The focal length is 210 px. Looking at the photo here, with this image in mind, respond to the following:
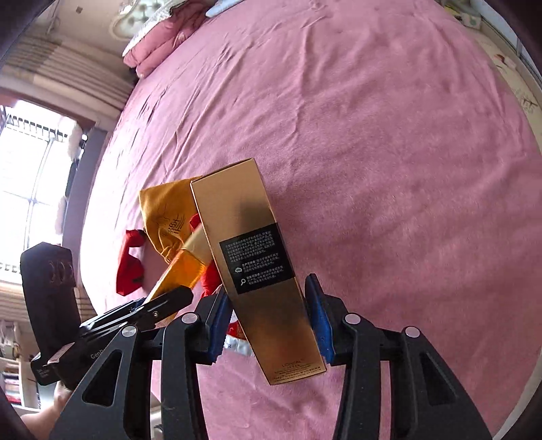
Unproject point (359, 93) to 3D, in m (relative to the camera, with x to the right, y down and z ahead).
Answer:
(0.113, -0.169, 0.203)

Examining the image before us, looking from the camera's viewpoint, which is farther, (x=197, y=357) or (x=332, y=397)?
(x=332, y=397)

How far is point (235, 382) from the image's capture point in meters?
0.220

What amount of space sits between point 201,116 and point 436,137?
411 millimetres

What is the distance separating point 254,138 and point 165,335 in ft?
0.905

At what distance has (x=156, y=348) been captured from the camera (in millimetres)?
61

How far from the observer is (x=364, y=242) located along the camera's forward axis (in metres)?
0.181

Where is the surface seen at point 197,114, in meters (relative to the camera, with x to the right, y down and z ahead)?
(-0.162, -0.252, 0.394)

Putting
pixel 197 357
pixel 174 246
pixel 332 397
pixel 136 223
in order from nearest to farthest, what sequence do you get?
pixel 197 357, pixel 332 397, pixel 174 246, pixel 136 223

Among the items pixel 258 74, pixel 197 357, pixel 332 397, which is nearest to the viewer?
pixel 197 357

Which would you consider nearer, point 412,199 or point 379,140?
point 412,199

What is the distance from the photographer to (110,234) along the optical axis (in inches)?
22.91

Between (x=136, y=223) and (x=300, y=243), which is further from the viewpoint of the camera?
(x=136, y=223)

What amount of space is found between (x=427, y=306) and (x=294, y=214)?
0.547 ft

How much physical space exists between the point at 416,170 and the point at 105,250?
886mm

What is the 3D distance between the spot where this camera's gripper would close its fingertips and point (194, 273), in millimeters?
73

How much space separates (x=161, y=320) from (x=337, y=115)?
0.281 metres

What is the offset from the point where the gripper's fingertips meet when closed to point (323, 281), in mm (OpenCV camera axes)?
(51, 16, 65)

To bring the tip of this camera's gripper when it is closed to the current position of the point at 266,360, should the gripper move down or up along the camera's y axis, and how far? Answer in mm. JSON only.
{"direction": "down", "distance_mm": 37}

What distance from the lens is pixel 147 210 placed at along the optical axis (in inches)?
11.58

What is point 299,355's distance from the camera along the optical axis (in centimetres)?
9.6

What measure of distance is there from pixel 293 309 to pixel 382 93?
0.844 feet

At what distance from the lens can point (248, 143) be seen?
0.938 ft

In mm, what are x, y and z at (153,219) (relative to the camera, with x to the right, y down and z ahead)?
(-185, -13, 293)

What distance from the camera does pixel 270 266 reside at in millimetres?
97

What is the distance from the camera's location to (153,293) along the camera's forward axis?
0.512 feet

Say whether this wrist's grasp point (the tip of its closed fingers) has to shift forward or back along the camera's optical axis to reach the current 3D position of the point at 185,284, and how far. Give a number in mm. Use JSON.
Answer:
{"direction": "forward", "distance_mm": 36}
